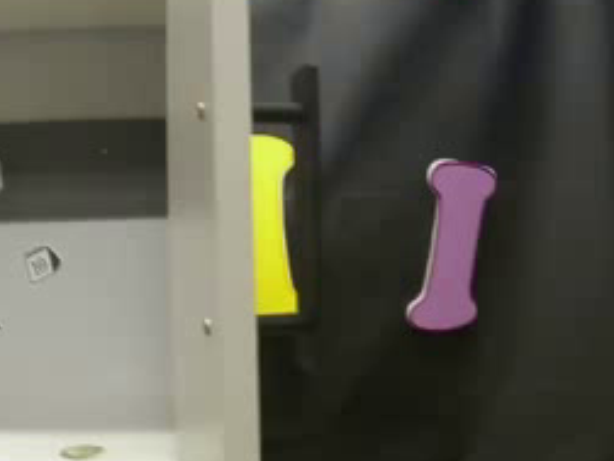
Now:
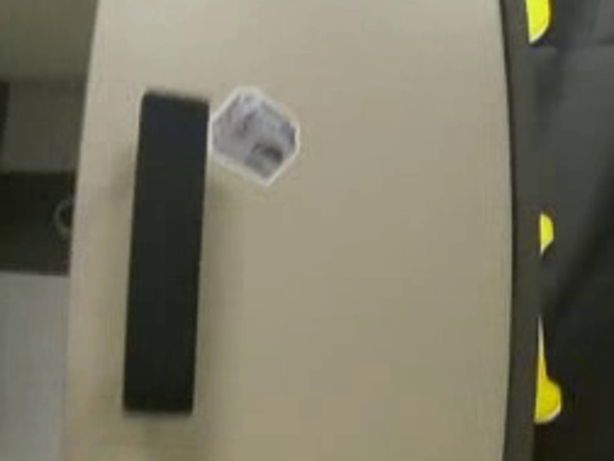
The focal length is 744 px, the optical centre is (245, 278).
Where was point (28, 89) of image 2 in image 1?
out of view
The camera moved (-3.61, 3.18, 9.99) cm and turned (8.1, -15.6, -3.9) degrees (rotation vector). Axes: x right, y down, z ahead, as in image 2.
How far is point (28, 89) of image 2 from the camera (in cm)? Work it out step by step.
Match in image 1: out of view, so can't triangulate
Depth by eye ~ 81.6 cm
